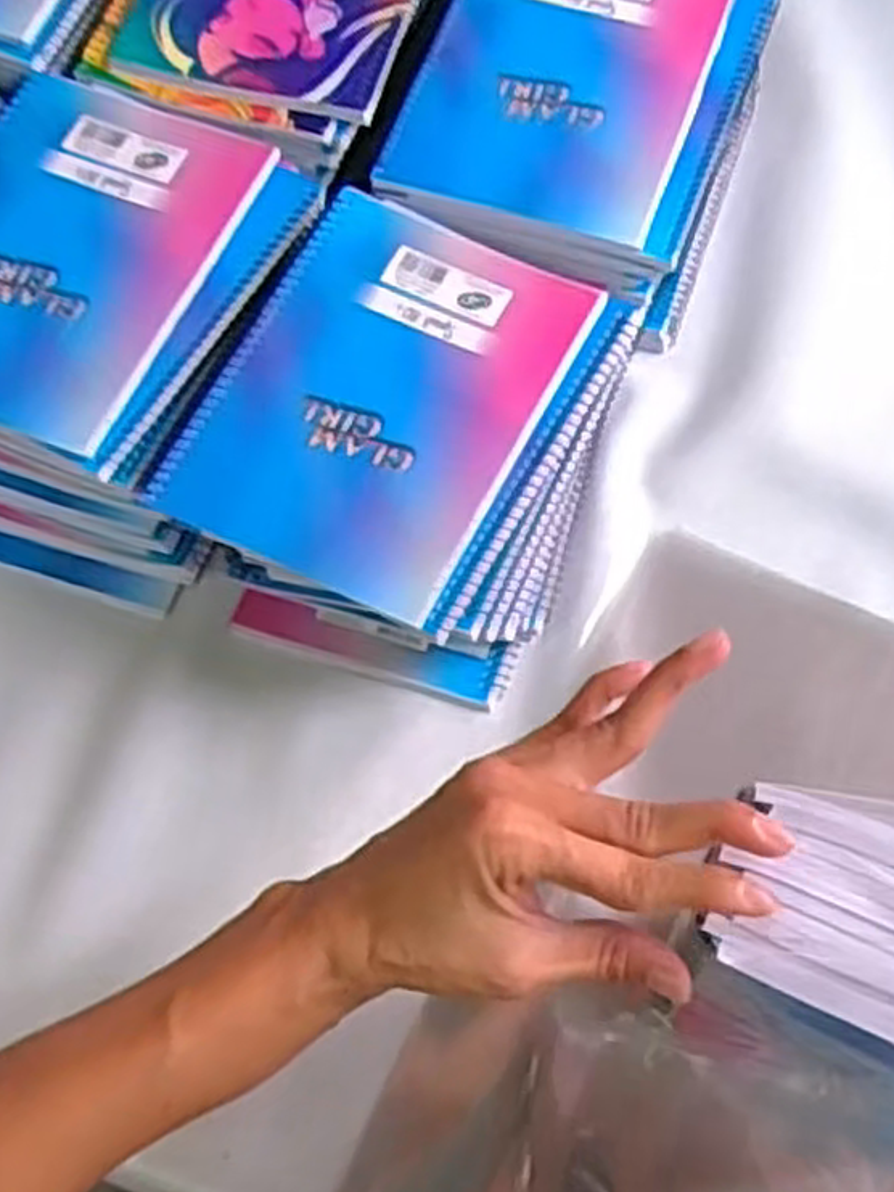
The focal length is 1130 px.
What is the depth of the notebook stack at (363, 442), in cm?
58.5
